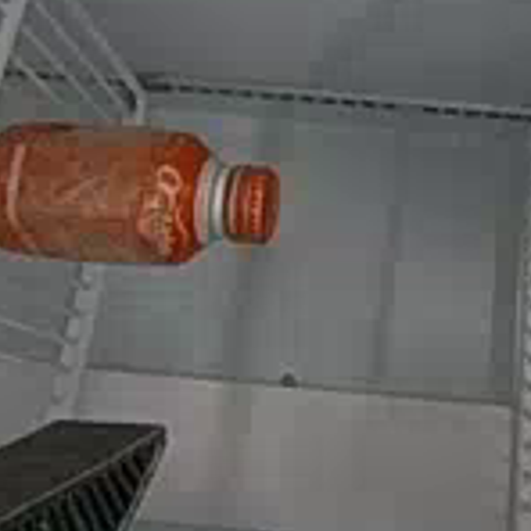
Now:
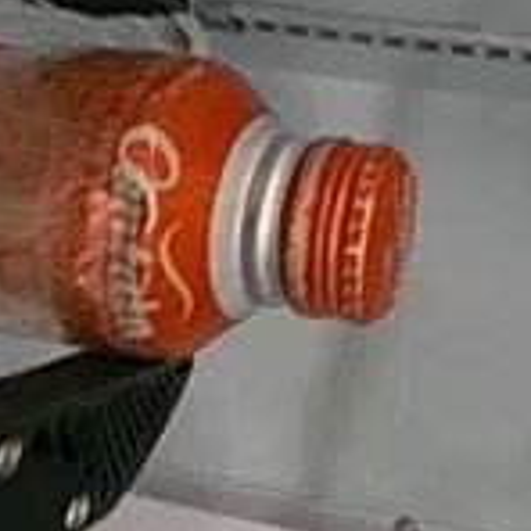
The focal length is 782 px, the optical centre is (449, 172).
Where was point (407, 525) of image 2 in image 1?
[289, 379]
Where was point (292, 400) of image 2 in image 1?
[214, 315]
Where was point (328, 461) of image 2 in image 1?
[239, 348]
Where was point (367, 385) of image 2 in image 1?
[260, 303]
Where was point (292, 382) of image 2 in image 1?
[213, 305]
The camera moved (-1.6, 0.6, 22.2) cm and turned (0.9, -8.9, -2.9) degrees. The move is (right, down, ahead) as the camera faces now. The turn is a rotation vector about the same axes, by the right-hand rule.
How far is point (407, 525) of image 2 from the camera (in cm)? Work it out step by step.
Match in image 1: (289, 379)
Lens distortion: small
Corrected for the turn = (289, 379) rotated by (-0.9, 8.9, 2.9) degrees = (402, 383)
Disparity in y = 383 - 525 = -142 px
Pixels from centre = 383 - 172 = 211 px
Depth = (focal length * move down - pixels from centre * move ahead) / disparity = (782 * 0.6 - 211 * 22.2) / (-142) = (469.2 - 4684.2) / (-142) = -4215 / (-142) = 29.7 cm
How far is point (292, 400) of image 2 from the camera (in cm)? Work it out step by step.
Match in image 1: (214, 315)
Lens distortion: small
Corrected for the turn = (214, 315) rotated by (-0.9, 8.9, 2.9) degrees = (334, 314)
Disparity in y = 314 - 400 = -86 px
Pixels from centre = 314 - 172 = 142 px
Depth = (focal length * move down - pixels from centre * move ahead) / disparity = (782 * 0.6 - 142 * 22.2) / (-86) = (469.2 - 3152.4) / (-86) = -2683.2 / (-86) = 31.2 cm
